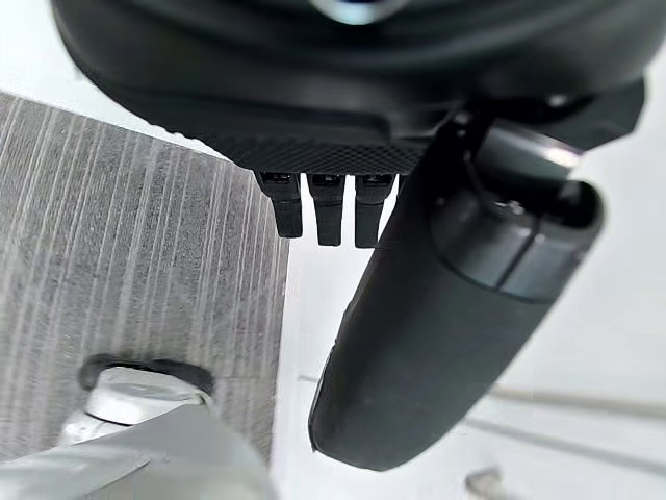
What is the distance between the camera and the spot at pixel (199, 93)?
47 mm
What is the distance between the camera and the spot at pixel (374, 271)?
62 mm
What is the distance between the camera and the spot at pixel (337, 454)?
81 mm
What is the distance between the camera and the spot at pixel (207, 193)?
624 mm
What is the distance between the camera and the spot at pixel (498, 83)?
45 mm
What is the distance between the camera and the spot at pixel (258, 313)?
633 mm
